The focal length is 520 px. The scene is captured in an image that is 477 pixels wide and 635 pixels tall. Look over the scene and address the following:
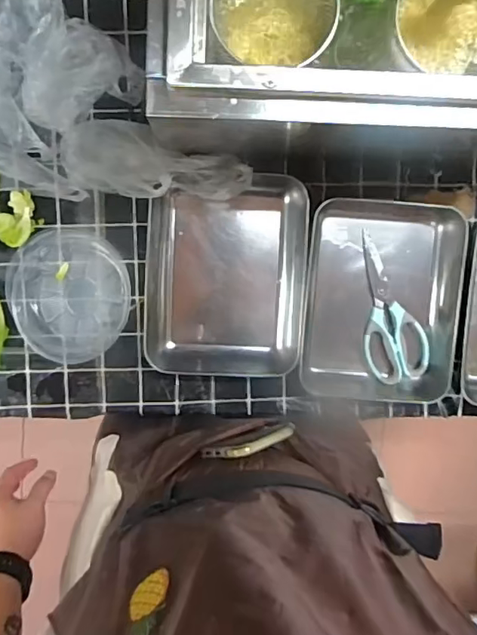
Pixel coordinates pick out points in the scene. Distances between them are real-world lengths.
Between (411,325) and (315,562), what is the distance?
426 millimetres

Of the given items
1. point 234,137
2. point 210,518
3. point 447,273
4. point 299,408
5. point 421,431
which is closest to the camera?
point 210,518

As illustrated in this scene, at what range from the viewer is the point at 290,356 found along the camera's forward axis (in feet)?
2.22

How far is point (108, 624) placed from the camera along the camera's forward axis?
32.9cm

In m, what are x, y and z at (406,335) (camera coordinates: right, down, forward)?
(0.222, 0.020, 0.700)

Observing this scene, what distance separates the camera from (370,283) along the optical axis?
2.260 feet

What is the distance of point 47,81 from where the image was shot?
1.780ft

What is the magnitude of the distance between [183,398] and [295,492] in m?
0.30

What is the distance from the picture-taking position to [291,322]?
66.8 centimetres

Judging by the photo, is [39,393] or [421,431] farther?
[421,431]

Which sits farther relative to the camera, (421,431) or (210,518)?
(421,431)

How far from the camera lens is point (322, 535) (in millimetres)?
371

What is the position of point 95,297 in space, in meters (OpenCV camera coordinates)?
(-0.181, -0.028, 0.653)

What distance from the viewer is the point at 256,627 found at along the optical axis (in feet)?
0.85

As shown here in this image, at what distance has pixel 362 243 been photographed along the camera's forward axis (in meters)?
0.68

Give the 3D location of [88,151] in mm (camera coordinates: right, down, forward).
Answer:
(-185, -207, 622)

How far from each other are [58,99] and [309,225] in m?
0.33

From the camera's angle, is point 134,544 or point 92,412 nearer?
point 134,544

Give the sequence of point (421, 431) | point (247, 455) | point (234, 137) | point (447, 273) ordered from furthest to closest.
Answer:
point (421, 431), point (447, 273), point (234, 137), point (247, 455)

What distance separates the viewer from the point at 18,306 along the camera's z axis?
2.130 feet

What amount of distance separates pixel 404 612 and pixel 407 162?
53.0 centimetres

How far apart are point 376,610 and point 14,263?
53.9cm

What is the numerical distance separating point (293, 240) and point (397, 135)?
0.20 metres
